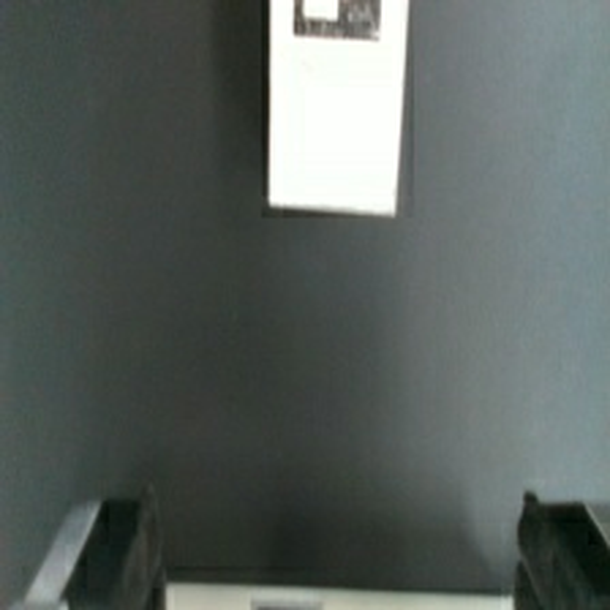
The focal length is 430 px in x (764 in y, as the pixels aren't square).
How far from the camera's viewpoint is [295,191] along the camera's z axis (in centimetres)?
10.0

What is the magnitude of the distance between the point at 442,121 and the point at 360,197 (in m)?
0.04

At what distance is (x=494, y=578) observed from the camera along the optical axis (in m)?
0.15

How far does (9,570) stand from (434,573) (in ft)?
0.48

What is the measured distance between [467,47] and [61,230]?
122 mm

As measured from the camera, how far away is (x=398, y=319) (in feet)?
0.45

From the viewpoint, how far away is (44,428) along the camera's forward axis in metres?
0.14

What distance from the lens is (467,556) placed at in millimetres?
153

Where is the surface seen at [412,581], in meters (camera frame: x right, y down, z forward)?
(0.037, 0.056, 0.154)

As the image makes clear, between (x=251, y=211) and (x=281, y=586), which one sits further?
(x=281, y=586)

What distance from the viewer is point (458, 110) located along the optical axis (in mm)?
127

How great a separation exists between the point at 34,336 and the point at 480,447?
5.72 inches

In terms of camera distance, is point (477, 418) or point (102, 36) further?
point (477, 418)

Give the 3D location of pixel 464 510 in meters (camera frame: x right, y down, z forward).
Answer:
(0.054, 0.041, 0.150)

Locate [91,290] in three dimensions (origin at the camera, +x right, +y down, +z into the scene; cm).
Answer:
(-6.7, -0.2, 13.2)

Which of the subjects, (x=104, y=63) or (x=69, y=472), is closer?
(x=104, y=63)

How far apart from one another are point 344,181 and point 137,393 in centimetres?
8.1

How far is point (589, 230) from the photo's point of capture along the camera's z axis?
0.14 m

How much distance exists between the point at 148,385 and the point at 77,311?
2.4 cm

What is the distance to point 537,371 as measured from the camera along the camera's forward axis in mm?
142

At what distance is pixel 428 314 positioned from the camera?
137 mm
